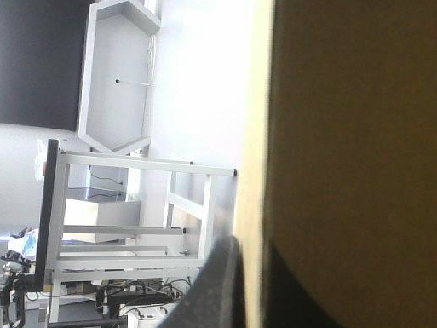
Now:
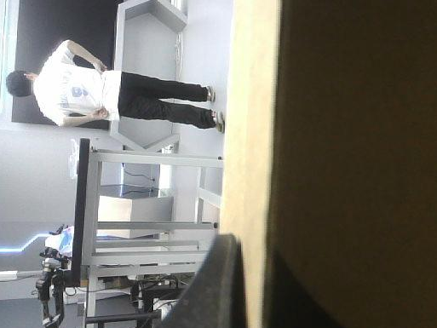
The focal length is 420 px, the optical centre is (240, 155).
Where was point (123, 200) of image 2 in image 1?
[88, 204]
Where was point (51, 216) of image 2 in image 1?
[13, 219]
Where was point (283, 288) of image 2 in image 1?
on the gripper
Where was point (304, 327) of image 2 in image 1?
on the gripper
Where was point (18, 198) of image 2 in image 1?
out of view
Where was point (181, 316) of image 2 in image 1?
on the gripper
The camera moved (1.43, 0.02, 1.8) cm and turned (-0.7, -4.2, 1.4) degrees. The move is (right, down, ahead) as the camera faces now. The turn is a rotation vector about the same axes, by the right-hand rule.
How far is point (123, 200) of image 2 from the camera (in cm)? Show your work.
Match in image 1: (88, 204)
Lens distortion: small
Without the rotation = (88, 204) rotated by (0.7, 4.2, -1.4) degrees = (123, 201)
Disparity in y = 201 - 200 = 1 px, too small to triangulate
Depth by eye ≈ 347.2 cm
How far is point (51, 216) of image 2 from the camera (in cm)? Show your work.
Match in image 1: (13, 219)
Lens distortion: small
Without the rotation = (13, 219) rotated by (0.7, 4.2, -1.4) degrees = (53, 217)
Disparity in x = 53 - 51 = 2 px, too small to triangulate
Depth by eye ≈ 375.7 cm
